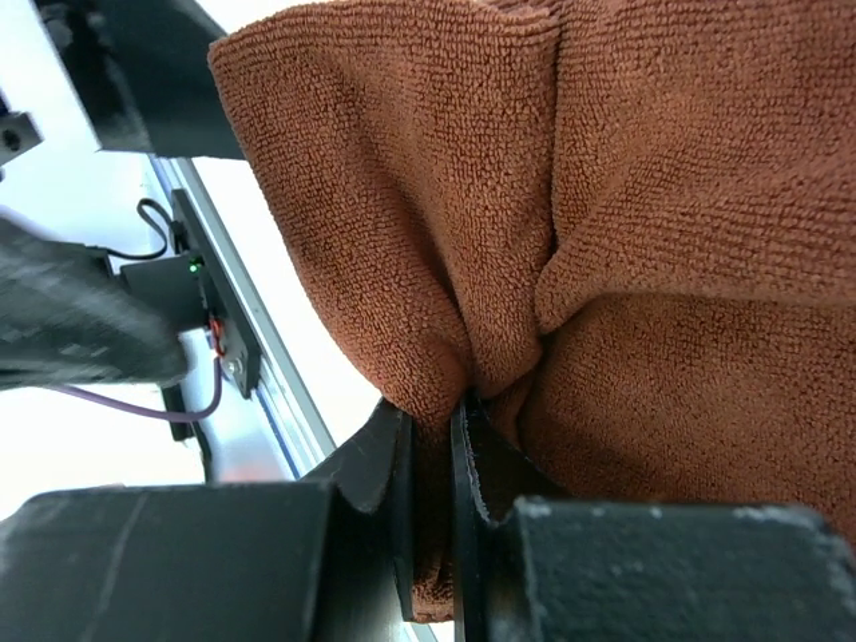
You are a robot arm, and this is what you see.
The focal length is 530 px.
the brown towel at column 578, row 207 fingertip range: 6.8 centimetres
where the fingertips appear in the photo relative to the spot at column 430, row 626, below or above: above
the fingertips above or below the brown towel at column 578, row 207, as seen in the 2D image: below
